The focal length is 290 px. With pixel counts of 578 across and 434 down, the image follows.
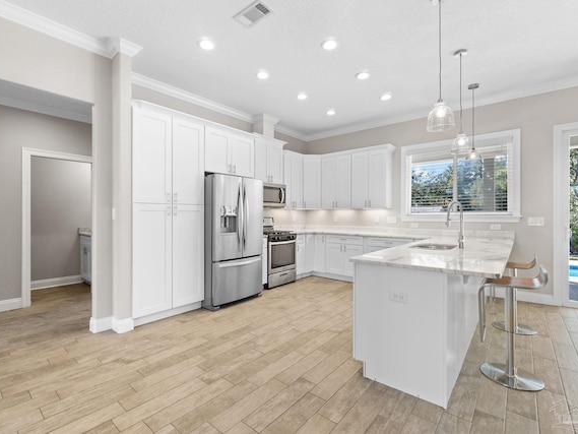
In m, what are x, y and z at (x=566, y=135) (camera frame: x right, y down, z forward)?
(3.68, -1.08, 3.97)

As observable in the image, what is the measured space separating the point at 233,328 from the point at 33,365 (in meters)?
1.71

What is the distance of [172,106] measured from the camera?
4.13m

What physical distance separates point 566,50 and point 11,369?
6.11 m

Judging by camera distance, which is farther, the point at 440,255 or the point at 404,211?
the point at 404,211

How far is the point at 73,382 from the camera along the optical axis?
2113 millimetres

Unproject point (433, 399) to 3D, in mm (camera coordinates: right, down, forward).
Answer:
(935, 1190, 1920)

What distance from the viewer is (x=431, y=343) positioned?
6.34 ft

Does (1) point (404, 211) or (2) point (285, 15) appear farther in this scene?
(1) point (404, 211)

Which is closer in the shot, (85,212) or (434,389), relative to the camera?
(434,389)

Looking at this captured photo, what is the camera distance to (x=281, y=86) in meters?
4.13

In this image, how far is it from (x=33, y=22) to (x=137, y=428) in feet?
11.3

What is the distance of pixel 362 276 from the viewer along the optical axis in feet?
7.36

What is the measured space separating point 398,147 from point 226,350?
445 centimetres

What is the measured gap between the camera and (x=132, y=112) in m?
3.14

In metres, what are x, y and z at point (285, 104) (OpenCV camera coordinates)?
(-0.06, -1.85, 4.79)

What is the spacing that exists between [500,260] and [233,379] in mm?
2146

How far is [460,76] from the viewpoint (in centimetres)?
383

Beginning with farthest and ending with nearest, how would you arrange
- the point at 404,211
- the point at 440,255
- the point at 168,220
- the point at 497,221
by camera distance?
the point at 404,211
the point at 497,221
the point at 168,220
the point at 440,255

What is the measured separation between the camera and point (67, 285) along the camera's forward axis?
5135 mm

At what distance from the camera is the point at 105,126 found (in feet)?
10.1

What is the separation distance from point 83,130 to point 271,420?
16.4ft

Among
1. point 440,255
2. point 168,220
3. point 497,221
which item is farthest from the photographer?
point 497,221
